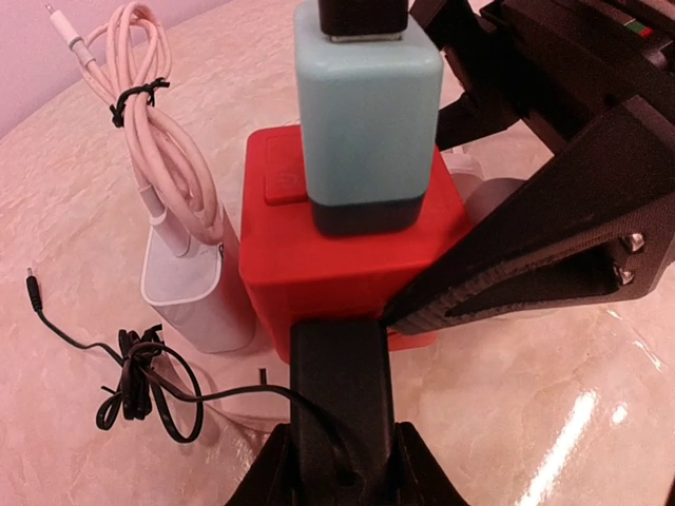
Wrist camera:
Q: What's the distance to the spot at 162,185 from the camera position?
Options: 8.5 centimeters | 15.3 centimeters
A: 8.5 centimeters
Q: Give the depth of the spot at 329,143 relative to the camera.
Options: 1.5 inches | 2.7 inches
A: 2.7 inches
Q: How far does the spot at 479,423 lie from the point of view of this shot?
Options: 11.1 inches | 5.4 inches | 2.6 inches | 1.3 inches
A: 5.4 inches
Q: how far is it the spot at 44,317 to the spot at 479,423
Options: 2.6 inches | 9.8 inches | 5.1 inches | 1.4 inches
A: 9.8 inches
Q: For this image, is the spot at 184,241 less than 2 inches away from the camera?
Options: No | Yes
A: No
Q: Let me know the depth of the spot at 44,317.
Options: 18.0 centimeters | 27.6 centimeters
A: 18.0 centimeters
